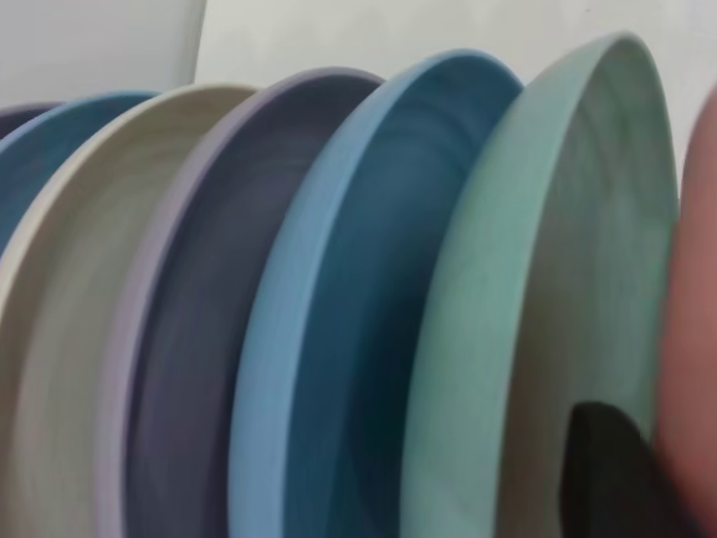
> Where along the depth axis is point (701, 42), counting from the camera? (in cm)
Its depth is about 31.4cm.
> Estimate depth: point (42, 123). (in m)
About 0.213m.
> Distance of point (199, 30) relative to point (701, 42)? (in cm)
Roughly 25.8cm in a straight line.
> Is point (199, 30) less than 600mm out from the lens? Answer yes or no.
Yes
